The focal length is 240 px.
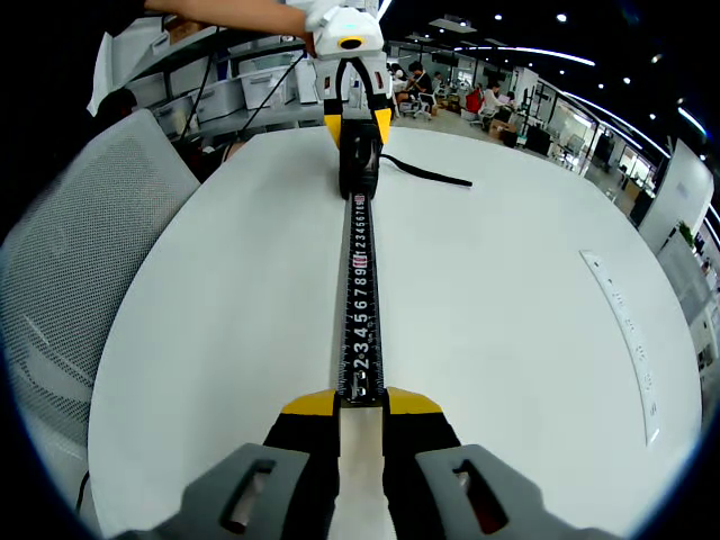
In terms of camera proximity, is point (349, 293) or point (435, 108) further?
point (435, 108)

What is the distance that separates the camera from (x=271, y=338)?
0.153 m

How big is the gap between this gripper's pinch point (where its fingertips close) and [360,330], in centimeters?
3.6

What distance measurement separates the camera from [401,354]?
15.0cm

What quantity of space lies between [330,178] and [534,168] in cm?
52.8

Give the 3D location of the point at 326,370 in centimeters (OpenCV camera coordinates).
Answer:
(-2.4, 5.8, 14.1)

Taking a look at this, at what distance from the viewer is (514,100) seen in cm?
309.0

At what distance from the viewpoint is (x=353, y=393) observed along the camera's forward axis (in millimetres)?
112

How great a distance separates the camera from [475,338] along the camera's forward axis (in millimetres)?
158

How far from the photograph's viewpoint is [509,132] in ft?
10.301

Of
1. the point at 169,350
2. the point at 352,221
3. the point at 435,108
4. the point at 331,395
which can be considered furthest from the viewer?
the point at 435,108

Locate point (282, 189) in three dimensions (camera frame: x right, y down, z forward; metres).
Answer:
(-0.105, -0.115, 0.280)

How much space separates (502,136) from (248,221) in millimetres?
4743

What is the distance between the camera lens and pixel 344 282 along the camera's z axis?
186mm

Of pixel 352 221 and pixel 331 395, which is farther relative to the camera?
pixel 352 221

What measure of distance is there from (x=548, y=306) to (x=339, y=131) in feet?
0.983

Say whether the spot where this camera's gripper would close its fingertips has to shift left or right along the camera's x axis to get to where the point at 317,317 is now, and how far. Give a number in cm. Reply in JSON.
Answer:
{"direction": "left", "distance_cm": 3.7}

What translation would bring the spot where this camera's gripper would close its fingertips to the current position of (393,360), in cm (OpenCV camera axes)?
(1.5, -0.9, 2.2)

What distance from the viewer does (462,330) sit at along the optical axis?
0.162 meters

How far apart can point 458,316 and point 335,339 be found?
0.092 meters

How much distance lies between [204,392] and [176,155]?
1.210ft

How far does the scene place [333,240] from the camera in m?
0.218

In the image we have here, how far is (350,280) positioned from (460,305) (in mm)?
88

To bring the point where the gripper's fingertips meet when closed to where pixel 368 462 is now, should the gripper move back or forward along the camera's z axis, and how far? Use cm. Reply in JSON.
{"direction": "back", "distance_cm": 2.1}

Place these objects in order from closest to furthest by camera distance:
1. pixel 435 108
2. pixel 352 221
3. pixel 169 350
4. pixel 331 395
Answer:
pixel 331 395
pixel 169 350
pixel 352 221
pixel 435 108

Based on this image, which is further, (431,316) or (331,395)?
(431,316)

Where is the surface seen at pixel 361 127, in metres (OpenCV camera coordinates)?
(-0.003, -0.166, 0.224)
